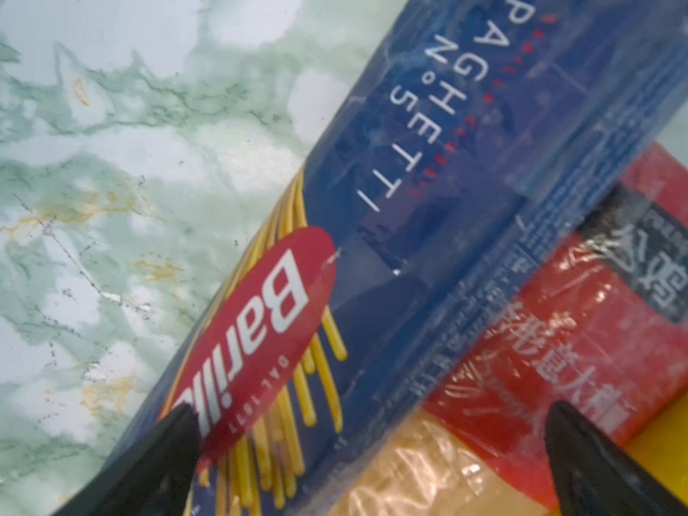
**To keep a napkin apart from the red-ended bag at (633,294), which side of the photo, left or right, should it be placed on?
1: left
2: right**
1: left

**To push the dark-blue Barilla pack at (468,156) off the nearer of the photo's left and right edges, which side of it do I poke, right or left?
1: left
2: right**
1: left

